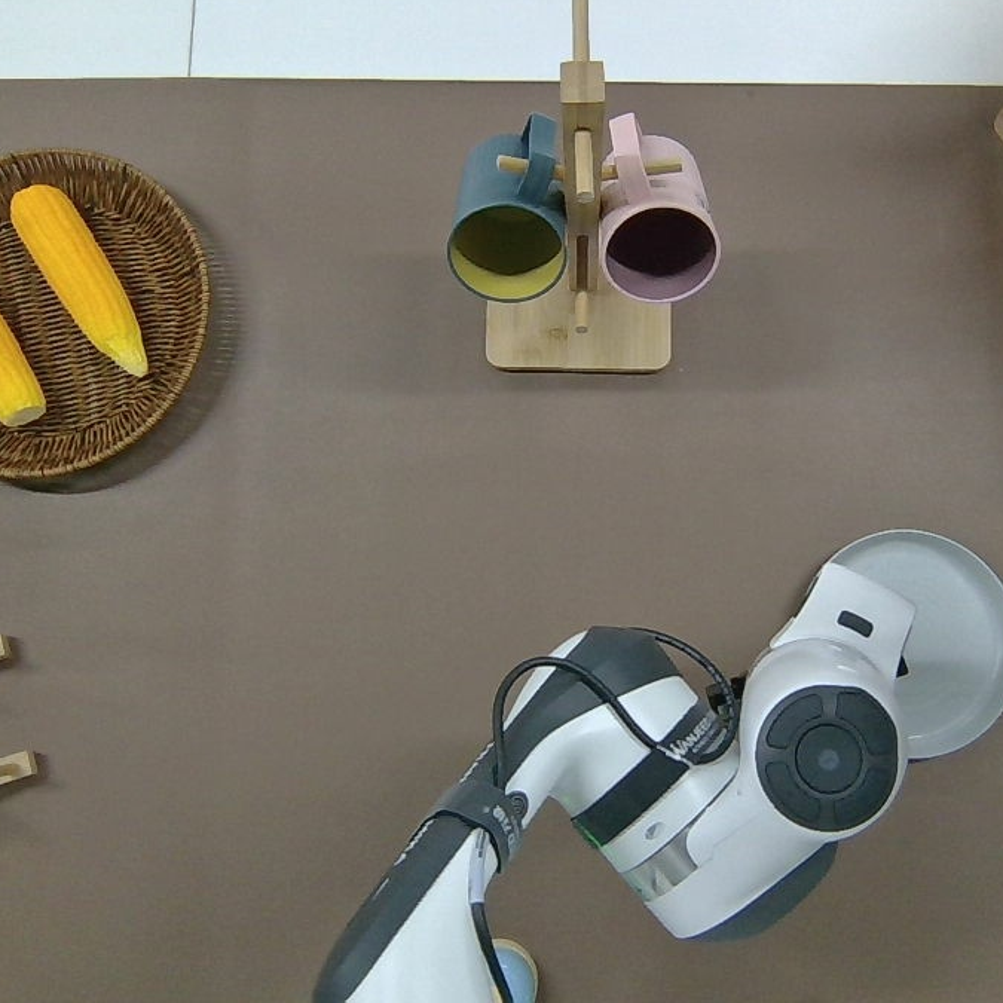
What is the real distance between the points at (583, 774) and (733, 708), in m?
0.23
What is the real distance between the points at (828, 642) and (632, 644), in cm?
12.8
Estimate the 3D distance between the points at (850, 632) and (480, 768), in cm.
25.2
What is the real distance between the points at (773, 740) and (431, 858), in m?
0.17
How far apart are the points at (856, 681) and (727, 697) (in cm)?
25.6
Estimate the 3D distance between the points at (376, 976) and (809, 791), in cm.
20.7
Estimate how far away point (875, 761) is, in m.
0.49
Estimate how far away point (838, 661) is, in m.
0.52
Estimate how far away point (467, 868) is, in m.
0.46
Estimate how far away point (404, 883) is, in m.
0.45
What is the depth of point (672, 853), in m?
0.53
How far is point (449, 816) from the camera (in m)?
0.47
